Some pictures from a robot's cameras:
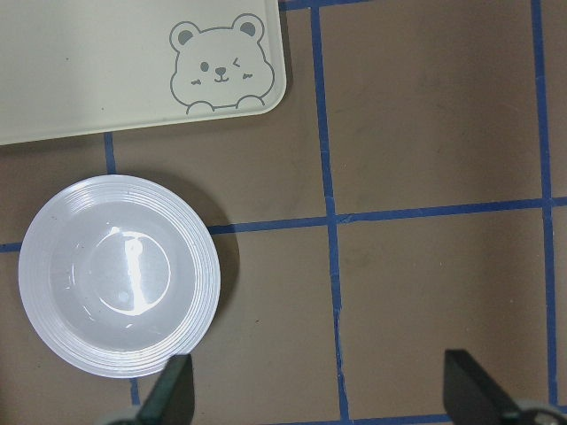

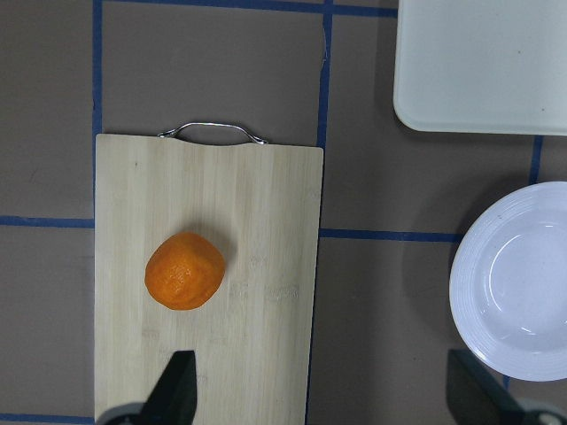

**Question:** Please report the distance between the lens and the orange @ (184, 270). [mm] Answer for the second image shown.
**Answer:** The z-distance from the camera to the orange @ (184, 270) is 388 millimeters.

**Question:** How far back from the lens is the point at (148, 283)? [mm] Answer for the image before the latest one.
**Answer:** The z-distance from the camera to the point at (148, 283) is 479 millimeters.

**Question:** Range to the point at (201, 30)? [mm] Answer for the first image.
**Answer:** Relative to the camera, the point at (201, 30) sits at a depth of 454 millimeters.

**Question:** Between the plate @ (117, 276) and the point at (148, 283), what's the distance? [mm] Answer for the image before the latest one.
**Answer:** Between the plate @ (117, 276) and the point at (148, 283), the distance is 37 millimeters.

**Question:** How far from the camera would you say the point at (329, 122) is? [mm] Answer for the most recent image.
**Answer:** The z-distance from the camera to the point at (329, 122) is 451 millimeters.

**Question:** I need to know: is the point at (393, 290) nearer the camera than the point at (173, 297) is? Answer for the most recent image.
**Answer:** Nope

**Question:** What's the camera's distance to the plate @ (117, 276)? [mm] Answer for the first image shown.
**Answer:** The distance between the lens and the plate @ (117, 276) is 479 millimeters.

